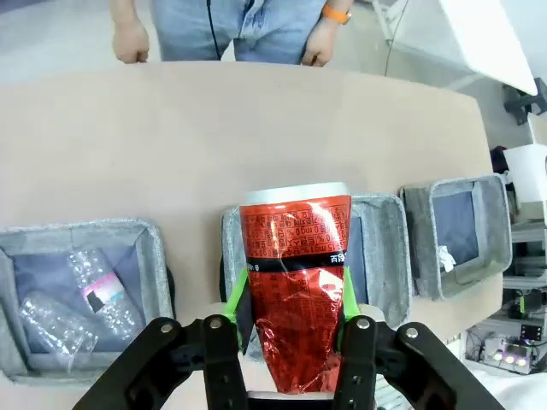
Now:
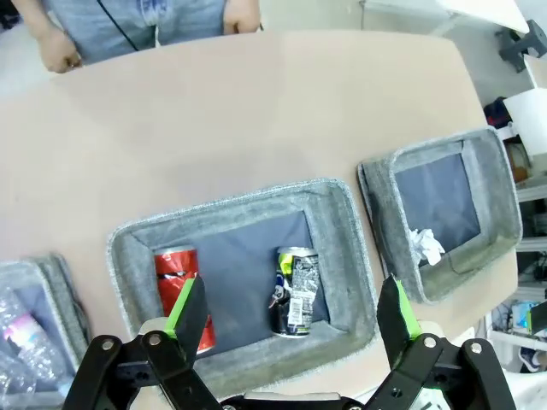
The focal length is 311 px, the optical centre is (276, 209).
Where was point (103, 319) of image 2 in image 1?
[188, 287]
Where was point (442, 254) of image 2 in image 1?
[454, 265]
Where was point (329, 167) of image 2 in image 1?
[381, 188]
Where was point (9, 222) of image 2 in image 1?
[98, 185]
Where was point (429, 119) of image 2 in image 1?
[452, 162]
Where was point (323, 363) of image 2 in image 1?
hidden
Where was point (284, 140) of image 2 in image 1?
[353, 161]
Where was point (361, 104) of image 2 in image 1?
[408, 144]
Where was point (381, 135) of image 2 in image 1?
[418, 170]
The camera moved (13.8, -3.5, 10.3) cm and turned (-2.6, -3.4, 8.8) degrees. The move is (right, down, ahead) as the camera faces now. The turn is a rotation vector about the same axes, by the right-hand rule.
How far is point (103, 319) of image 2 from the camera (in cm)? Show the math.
Match in image 1: (188, 287)
Lens distortion: too large to triangulate
Estimated depth ≈ 34.9 cm
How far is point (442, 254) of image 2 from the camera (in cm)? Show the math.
Match in image 1: (454, 265)
Lens distortion: too large to triangulate
Estimated depth ≈ 43.2 cm
